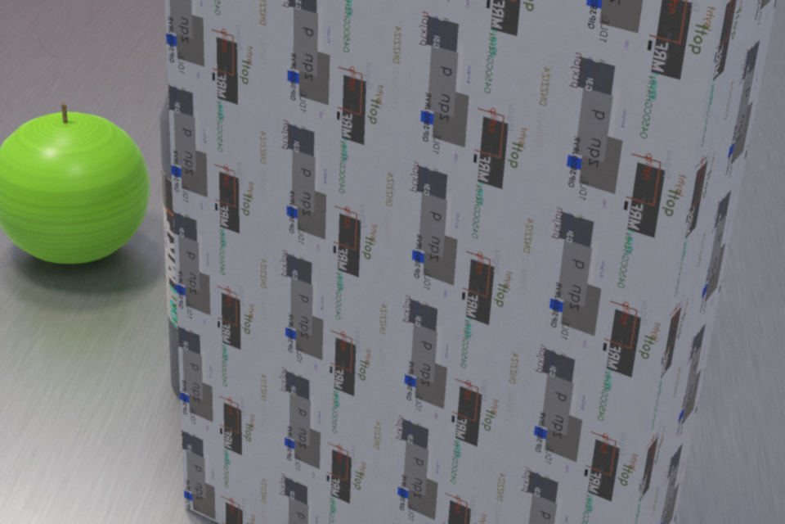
> Camera-to-point at column 530, row 352 range? Answer in a sentence.
Along the camera's viewing axis, the point at column 530, row 352 is 0.468 metres out.
> Camera-to-point at column 356, row 165 range? Answer in a sentence.
Along the camera's viewing axis, the point at column 356, row 165 is 0.473 metres out.
> Camera-to-point at column 239, row 230 range? Answer in a sentence.
Along the camera's viewing axis, the point at column 239, row 230 is 0.515 metres out.
> Camera-to-point at column 35, row 109 range? Answer in a sentence.
Along the camera's viewing axis, the point at column 35, row 109 is 0.921 metres out.
> Camera-to-point at column 247, row 255 range? Answer in a sentence.
Along the camera's viewing axis, the point at column 247, row 255 is 0.519 metres out.
> Camera-to-point at column 514, row 494 range? Answer in a sentence.
Along the camera's viewing axis, the point at column 514, row 494 is 0.500 metres out.
